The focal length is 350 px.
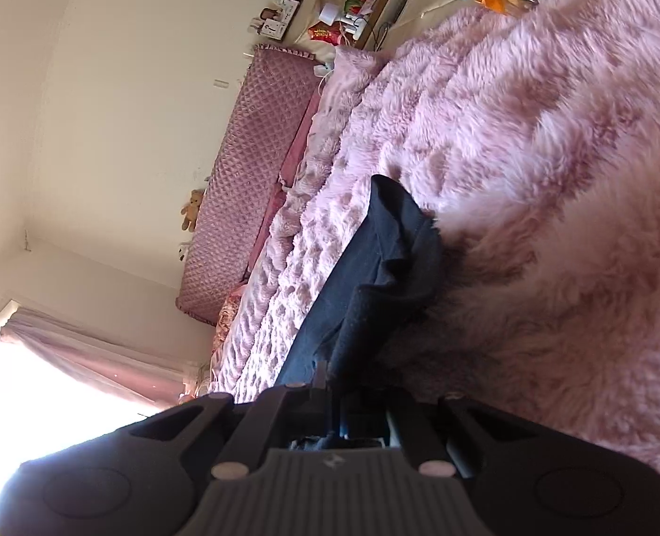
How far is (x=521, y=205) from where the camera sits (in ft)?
0.513

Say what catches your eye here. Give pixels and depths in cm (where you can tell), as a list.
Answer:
- pants (377, 275)
- blanket (551, 181): 13.8 cm
- bright curtained window (57, 374)
- small teddy bear (192, 208): 240.6 cm

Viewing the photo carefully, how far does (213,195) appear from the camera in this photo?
2.205 m

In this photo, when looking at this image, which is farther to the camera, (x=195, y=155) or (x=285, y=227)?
(x=195, y=155)

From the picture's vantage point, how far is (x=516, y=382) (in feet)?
0.437

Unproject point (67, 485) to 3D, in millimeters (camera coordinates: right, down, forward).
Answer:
(-49, 39, 42)

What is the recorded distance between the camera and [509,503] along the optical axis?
0.042m

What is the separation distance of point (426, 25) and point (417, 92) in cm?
52.9

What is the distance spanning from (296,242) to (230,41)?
1.845 meters

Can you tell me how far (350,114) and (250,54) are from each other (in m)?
1.659

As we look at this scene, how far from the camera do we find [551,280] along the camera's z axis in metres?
0.128

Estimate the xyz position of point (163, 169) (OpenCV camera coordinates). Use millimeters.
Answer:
(-1216, -725, 2304)

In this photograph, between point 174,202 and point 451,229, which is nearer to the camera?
point 451,229

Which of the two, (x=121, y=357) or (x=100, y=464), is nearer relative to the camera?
(x=100, y=464)

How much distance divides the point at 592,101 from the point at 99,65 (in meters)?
2.861

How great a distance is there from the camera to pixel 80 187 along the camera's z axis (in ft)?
7.372

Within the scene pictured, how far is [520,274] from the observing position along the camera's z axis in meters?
0.151

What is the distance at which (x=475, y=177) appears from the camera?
20.2 cm
